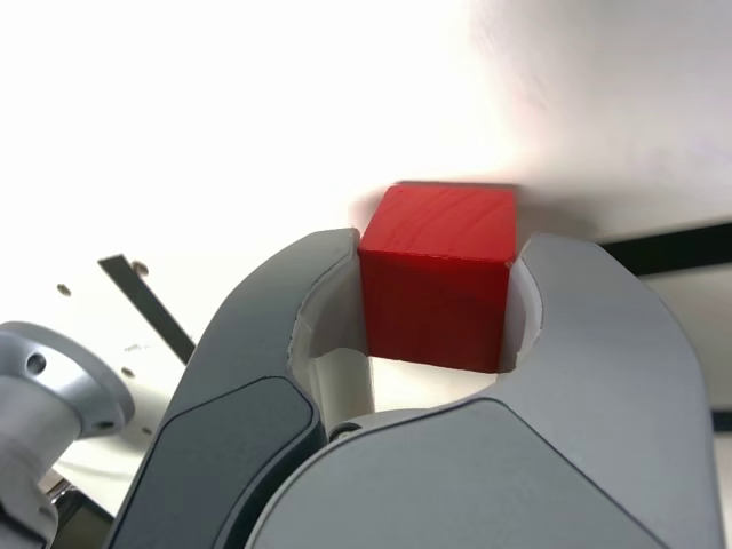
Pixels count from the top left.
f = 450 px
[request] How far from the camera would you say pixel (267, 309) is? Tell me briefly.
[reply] Looks like 3.7 inches.
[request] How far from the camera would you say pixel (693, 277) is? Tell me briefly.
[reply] Looks like 5.7 inches.
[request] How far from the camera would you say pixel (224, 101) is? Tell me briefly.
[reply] Looks like 6.0 inches.
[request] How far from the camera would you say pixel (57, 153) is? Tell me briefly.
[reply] Looks like 7.3 inches.
